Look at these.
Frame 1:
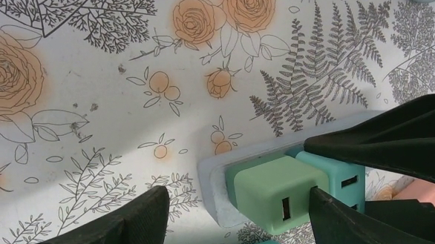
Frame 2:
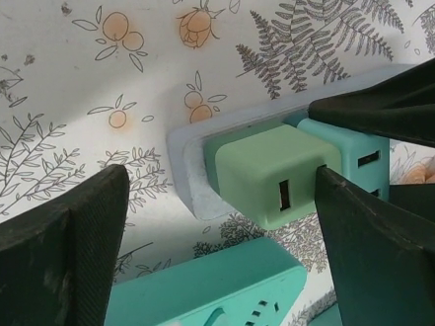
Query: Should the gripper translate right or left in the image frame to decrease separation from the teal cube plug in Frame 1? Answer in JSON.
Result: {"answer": "right"}
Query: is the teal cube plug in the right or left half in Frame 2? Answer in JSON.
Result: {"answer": "right"}
